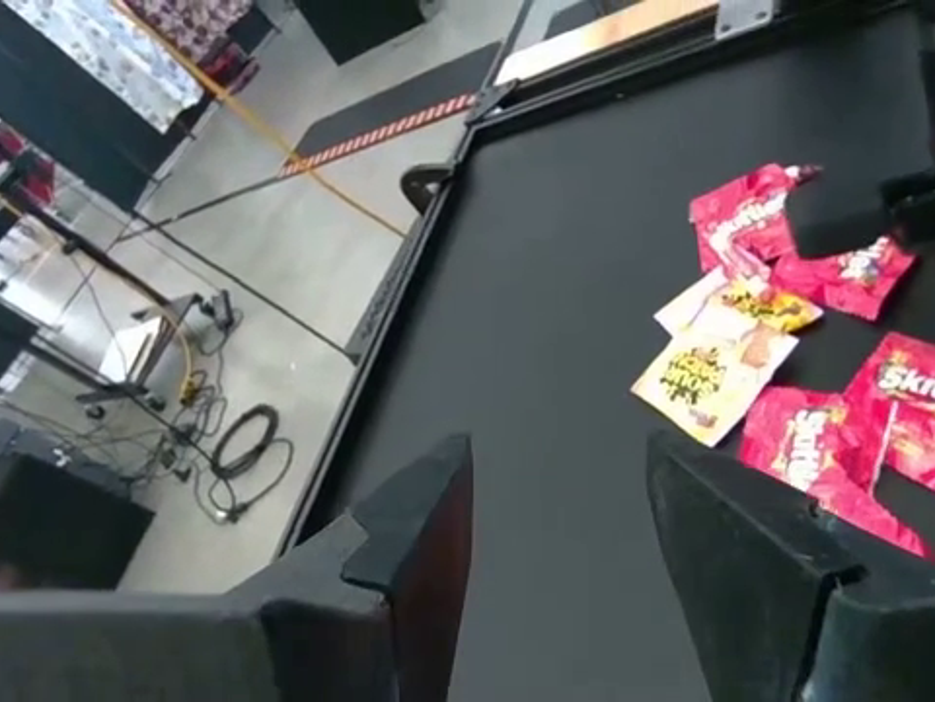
To keep clear of the red candy packet seen at (803, 447), which way should the gripper head, right or left, from the camera's view?
Answer:
left
If the red candy packet seen at (803, 447) were reflected across the gripper in the camera view, which side of the gripper would it end up on, right or left?
Answer:
left
